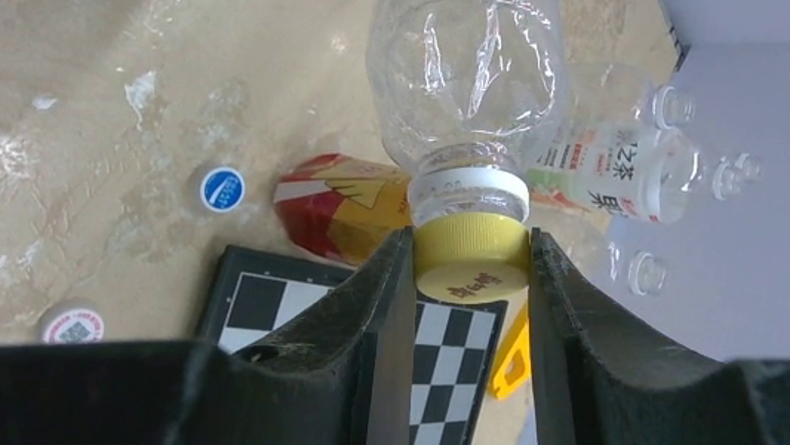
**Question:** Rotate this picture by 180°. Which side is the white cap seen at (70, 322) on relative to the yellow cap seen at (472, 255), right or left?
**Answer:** right

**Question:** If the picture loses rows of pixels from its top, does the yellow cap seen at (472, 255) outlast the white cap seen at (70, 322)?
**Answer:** no

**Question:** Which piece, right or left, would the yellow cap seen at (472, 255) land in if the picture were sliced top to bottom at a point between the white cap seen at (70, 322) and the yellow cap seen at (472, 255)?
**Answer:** right

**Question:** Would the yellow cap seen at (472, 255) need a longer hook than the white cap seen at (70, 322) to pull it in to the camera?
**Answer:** no

